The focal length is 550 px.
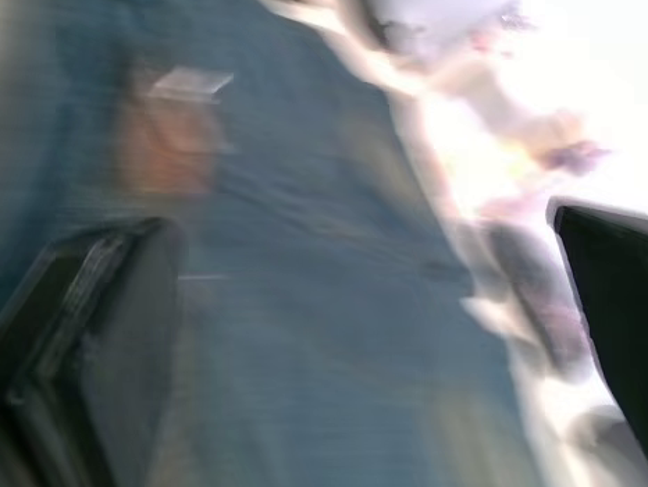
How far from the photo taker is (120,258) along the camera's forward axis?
73mm

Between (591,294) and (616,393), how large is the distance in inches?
0.64

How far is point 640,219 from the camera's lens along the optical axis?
0.09 meters

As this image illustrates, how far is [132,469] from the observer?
72 mm

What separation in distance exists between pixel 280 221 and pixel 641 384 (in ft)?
0.81

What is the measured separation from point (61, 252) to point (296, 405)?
19.9cm

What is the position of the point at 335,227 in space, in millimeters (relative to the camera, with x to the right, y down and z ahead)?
(8, -11, 365)

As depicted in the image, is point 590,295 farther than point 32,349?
Yes

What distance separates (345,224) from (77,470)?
31.9cm

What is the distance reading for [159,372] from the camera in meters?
0.09

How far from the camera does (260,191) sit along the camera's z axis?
1.010 ft

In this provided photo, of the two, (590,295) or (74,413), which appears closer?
(74,413)

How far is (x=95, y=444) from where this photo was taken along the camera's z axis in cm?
6.4

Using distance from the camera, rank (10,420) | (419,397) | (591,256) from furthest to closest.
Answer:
(419,397), (591,256), (10,420)

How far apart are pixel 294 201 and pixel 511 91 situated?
2.250 ft

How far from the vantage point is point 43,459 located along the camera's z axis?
61mm

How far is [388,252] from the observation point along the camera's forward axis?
0.42 m

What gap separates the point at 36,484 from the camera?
0.06 meters

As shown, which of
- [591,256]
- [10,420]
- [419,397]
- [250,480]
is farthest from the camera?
[419,397]

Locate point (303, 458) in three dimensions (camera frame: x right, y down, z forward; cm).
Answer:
(-0.9, 9.3, 24.1)

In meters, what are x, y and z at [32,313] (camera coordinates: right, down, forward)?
(-0.034, 0.008, 0.063)

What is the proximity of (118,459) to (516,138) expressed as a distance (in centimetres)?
89.4

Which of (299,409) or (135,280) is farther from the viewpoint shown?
(299,409)
